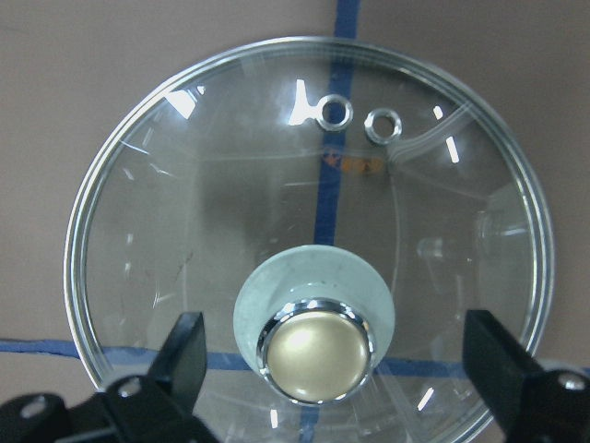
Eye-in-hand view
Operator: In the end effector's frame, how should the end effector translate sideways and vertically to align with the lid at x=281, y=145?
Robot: Left 23 mm and up 63 mm
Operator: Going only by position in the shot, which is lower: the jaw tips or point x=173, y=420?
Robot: Point x=173, y=420
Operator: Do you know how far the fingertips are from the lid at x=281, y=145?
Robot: About 90 mm
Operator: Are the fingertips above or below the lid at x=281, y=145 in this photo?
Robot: Below
